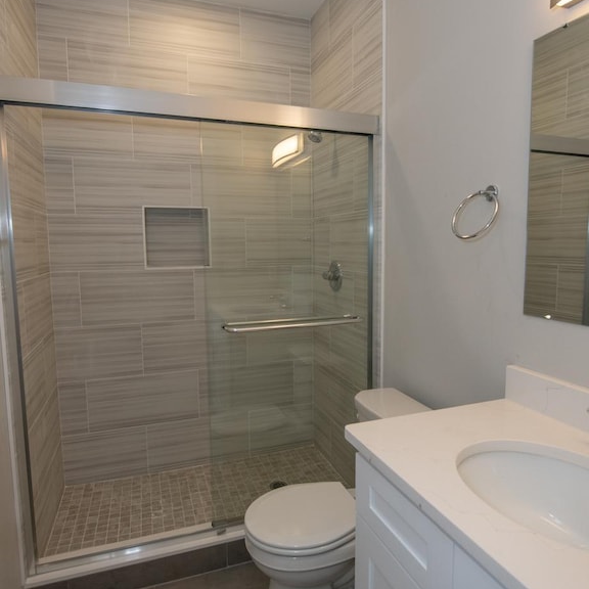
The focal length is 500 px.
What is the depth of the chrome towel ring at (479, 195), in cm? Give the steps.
Edges: (494, 184), (460, 241)
Physical size ≈ 20.3 cm
Apparent size = √((494 − 460)² + (241 − 184)²) = 66 px
Depth = focal length × physical size ÷ apparent size = 500 × 20.3 ÷ 66 = 153.8 cm
